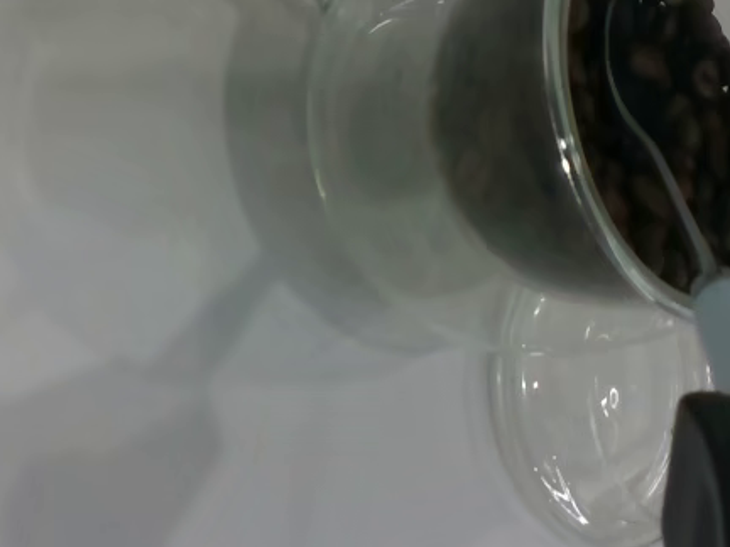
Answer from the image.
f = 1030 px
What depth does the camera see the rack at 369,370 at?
No rack in view, so I can't say.
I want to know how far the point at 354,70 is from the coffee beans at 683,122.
78 millimetres
